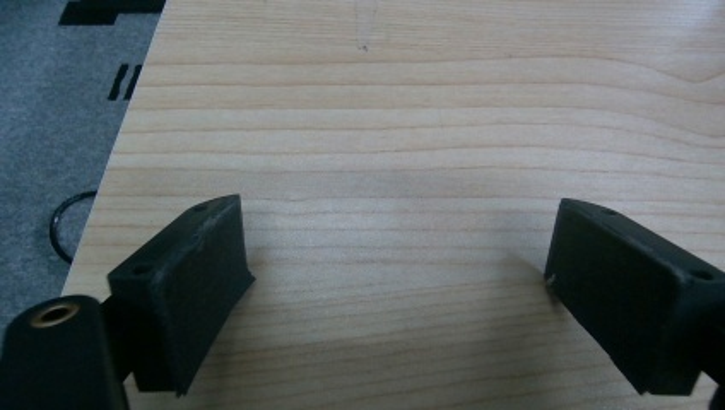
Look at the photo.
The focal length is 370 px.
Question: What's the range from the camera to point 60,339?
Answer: Roughly 0.053 m from the viewpoint.

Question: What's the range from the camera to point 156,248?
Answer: Roughly 0.066 m from the viewpoint.

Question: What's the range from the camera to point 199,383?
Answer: Roughly 0.090 m from the viewpoint.

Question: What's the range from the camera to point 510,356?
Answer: Roughly 0.093 m from the viewpoint.

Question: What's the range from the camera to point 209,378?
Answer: Roughly 0.091 m from the viewpoint.

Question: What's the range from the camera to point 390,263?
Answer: Roughly 0.104 m from the viewpoint.

